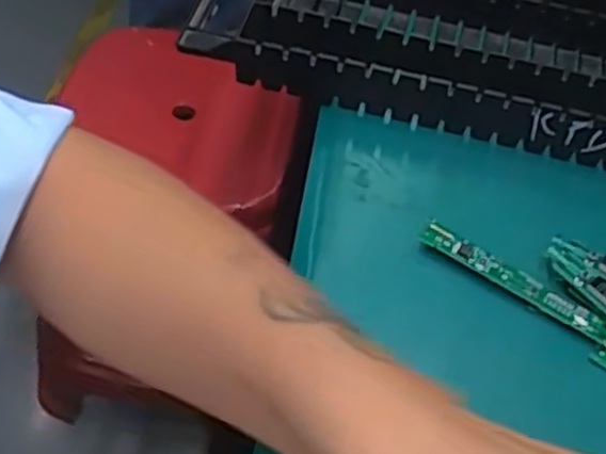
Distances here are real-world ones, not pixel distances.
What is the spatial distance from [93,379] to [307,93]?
67.0cm

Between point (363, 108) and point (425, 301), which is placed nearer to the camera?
point (425, 301)

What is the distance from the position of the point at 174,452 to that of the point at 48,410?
0.579 feet

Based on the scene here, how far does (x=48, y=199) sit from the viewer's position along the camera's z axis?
0.331m

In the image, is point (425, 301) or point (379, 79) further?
point (379, 79)

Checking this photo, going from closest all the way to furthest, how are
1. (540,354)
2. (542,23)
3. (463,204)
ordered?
(540,354), (463,204), (542,23)

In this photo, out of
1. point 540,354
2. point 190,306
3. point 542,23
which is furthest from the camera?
point 542,23

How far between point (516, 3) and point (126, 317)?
328 mm

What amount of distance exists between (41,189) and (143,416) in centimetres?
83.5

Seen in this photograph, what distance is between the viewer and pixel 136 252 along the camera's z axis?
309 mm

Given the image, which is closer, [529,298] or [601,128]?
[529,298]

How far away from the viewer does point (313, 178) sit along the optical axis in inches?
17.34

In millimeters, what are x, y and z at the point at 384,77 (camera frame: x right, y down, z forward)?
(45, -84, 446)

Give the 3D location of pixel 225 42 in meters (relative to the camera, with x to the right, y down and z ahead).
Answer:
(-0.044, -0.105, 0.457)

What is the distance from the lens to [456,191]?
430 millimetres

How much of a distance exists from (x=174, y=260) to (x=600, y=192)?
25.5 centimetres

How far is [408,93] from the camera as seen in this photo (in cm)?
44.7

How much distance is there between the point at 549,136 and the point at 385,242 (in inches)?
4.63

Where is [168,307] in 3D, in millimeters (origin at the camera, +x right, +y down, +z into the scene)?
(-48, 29, 288)

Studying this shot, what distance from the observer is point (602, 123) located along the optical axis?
42.8 cm

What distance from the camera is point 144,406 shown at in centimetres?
107.4

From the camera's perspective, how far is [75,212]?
1.073ft

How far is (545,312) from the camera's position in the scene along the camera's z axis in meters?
0.381
